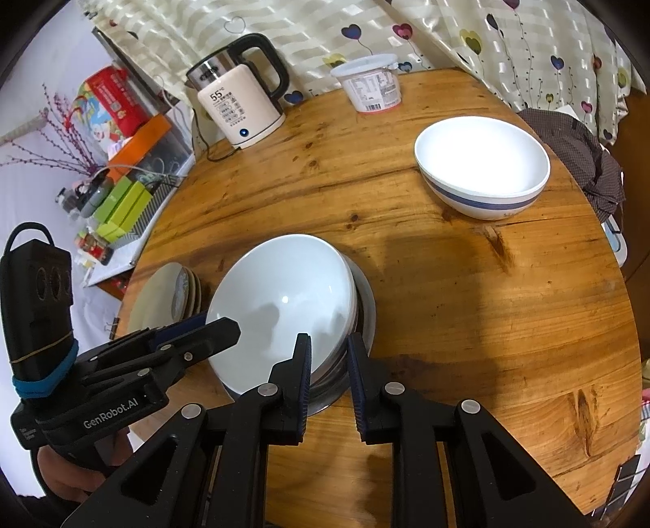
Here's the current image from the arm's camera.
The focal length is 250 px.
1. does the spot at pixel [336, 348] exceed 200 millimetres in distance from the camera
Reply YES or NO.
NO
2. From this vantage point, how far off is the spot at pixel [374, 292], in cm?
19.6 centimetres, roughly.
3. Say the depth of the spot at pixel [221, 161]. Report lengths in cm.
51.6 centimetres.
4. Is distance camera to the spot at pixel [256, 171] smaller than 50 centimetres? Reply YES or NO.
YES
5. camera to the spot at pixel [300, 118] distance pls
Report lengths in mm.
Approximately 462 millimetres.
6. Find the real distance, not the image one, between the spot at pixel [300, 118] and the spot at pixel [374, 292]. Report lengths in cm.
They're about 45.1 centimetres apart.
